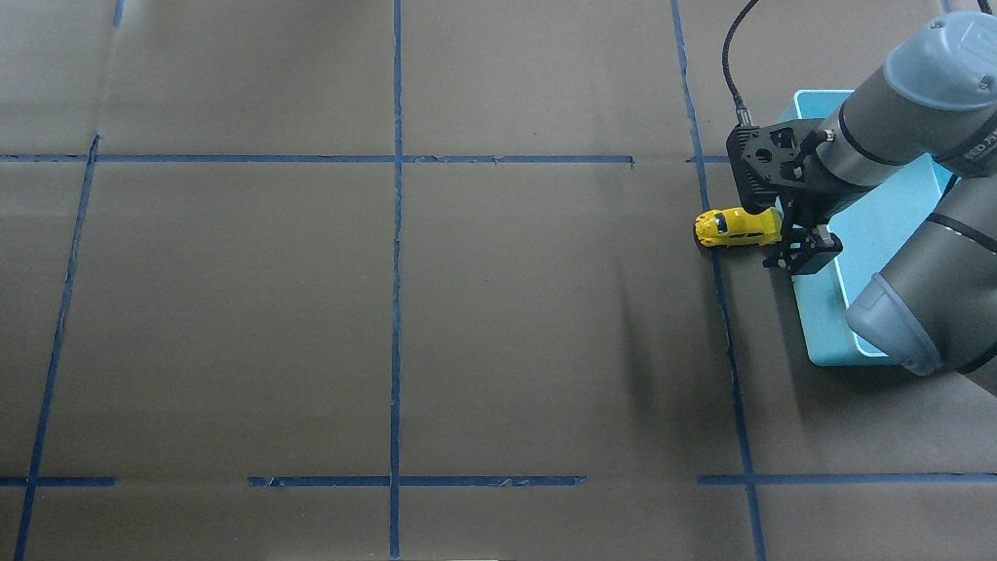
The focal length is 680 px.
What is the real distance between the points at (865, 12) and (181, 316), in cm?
103.8
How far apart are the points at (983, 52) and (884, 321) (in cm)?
20.4
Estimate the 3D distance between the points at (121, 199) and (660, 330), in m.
0.692
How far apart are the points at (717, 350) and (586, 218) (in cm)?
22.2
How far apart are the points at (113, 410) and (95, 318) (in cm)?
11.4
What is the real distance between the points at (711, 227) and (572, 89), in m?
0.262
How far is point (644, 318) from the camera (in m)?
0.826
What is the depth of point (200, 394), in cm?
79.0
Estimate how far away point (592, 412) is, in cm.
78.8
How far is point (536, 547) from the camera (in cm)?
73.4
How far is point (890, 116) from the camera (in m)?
0.533
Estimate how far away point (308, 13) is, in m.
0.977
